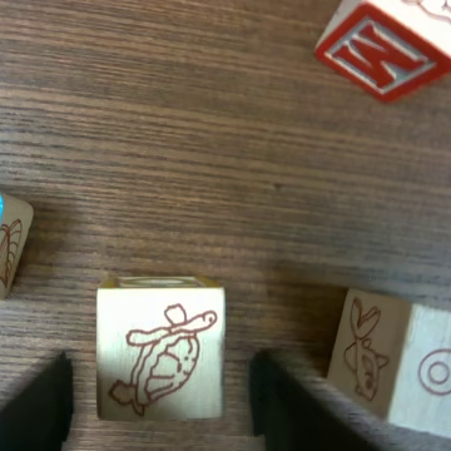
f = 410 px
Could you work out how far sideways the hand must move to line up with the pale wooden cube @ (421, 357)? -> right: 0.060 m
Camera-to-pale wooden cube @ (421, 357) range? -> approx. 0.095 m
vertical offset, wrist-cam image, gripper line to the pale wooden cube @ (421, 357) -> up: 0.003 m
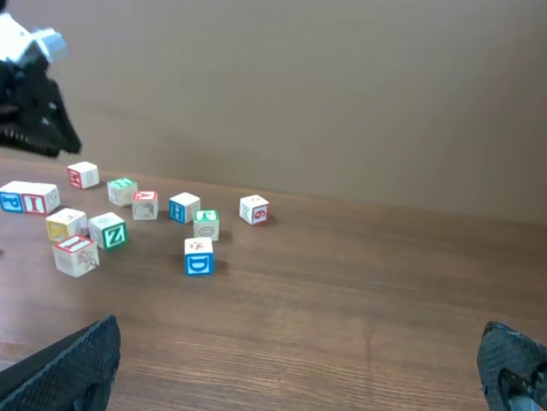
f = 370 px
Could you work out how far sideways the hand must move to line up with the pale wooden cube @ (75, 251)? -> left: 0.227 m
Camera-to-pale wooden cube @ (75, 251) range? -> approx. 0.371 m
